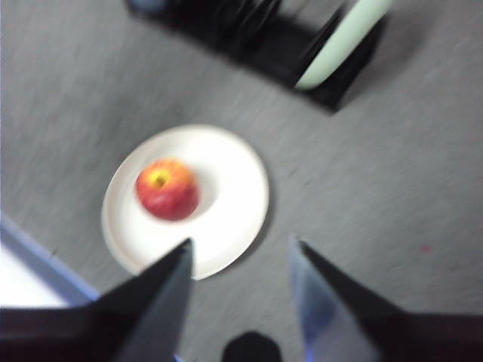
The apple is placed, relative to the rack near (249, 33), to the left in this shot.
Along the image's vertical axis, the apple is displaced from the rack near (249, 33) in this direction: down.
